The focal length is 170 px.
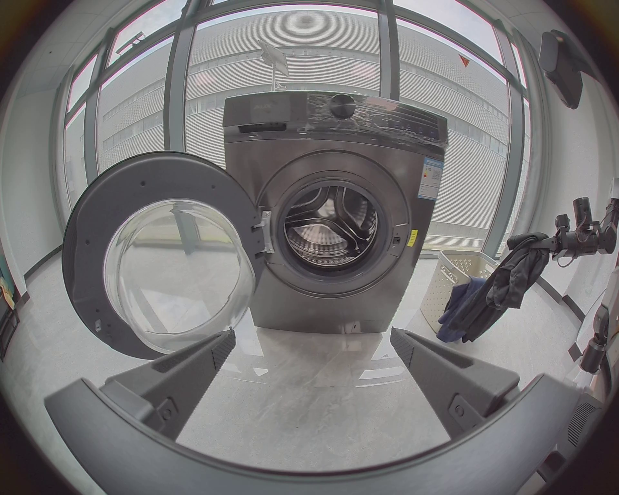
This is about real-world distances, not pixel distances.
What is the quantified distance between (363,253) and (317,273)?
165 mm

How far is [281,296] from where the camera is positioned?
578mm

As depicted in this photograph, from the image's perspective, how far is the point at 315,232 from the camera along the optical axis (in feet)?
2.08

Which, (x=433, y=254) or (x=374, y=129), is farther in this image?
(x=433, y=254)

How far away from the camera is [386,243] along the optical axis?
1.544 feet

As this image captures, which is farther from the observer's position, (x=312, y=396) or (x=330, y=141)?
(x=312, y=396)

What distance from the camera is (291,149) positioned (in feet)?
1.19

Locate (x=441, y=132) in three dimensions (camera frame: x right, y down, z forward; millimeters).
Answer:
(338, -294, 304)

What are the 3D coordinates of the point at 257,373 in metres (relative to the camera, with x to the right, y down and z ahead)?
(-0.187, 0.460, 0.509)

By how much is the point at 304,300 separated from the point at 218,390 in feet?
1.49

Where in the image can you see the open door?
(162, 254)

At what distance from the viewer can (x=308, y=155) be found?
369mm

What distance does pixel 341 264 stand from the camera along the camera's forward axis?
0.57m

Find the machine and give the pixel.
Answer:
(335, 213)

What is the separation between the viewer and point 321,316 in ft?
2.02

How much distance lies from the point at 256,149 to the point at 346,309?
58.9 centimetres

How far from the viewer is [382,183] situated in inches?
15.40

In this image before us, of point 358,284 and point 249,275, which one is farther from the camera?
point 358,284

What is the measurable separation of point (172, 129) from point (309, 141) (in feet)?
3.97
